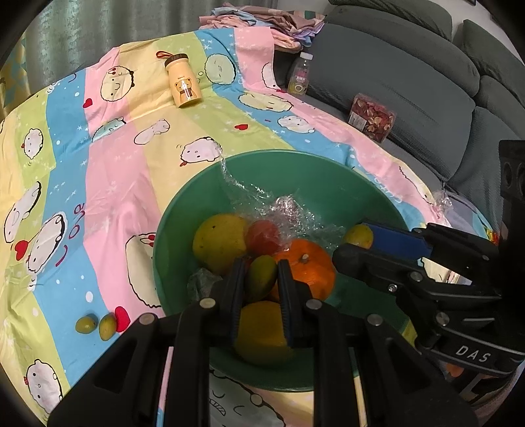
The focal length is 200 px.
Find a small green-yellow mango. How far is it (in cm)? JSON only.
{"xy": [261, 278], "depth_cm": 11.2}
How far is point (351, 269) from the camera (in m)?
0.098
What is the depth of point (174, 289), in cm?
12.4
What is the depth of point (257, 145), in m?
0.336
